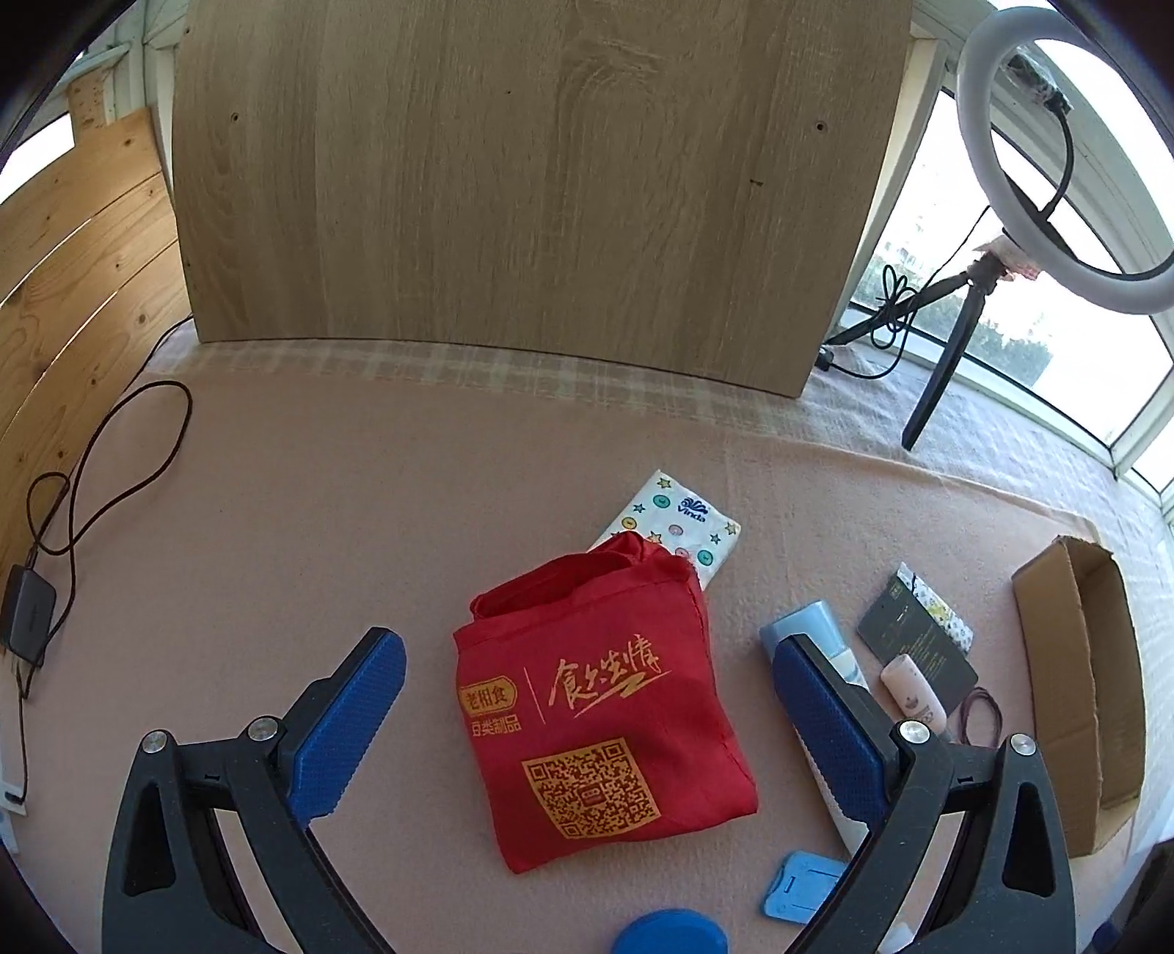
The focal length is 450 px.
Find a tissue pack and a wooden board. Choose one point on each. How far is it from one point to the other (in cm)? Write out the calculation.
Tissue pack: at (672, 521), depth ≈ 21.1 cm
Wooden board: at (513, 175), depth ≈ 22.3 cm
Difference in the image plane ≈ 22.7 cm
Depth difference = 22.3 − 21.1 = 1.2 cm
Distance = √(difference in the image plane² + depth difference²) = √(22.7² + 1.2²) = 22.7 cm
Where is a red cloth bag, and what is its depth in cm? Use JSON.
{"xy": [599, 704], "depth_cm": 13.5}
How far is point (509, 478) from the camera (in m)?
0.251
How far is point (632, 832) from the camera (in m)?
0.122
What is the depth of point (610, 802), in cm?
12.5
